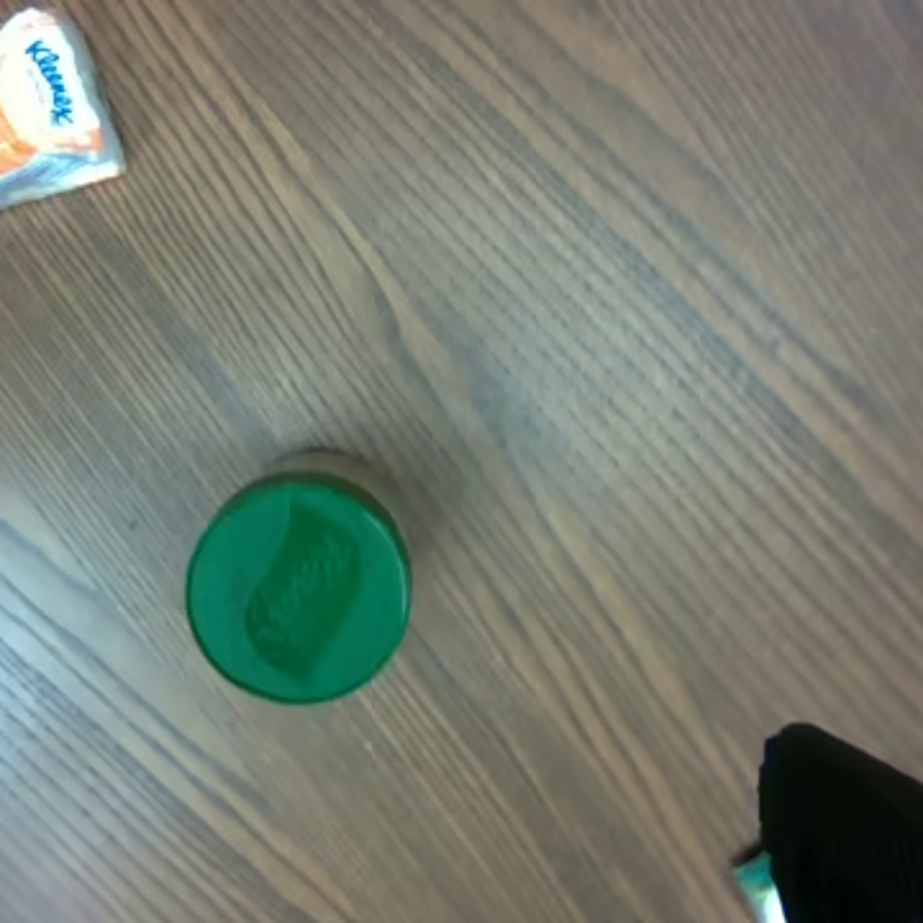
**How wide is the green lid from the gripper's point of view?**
around 6.3 cm

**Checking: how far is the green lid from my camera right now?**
around 23.6 cm

